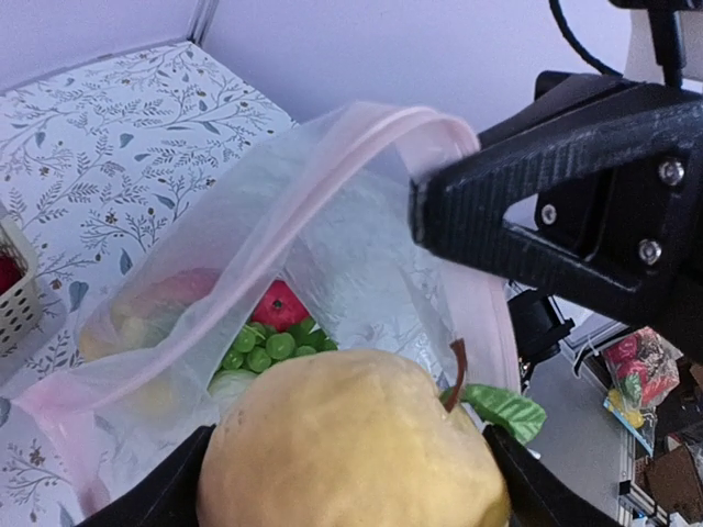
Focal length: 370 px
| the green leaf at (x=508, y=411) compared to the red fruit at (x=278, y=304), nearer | The green leaf |
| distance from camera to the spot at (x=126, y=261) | 332mm |
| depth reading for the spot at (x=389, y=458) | 59mm |
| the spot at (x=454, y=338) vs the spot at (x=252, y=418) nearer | The spot at (x=252, y=418) |
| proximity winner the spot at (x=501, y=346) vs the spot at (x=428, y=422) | The spot at (x=428, y=422) |
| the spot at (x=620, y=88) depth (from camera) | 70mm |
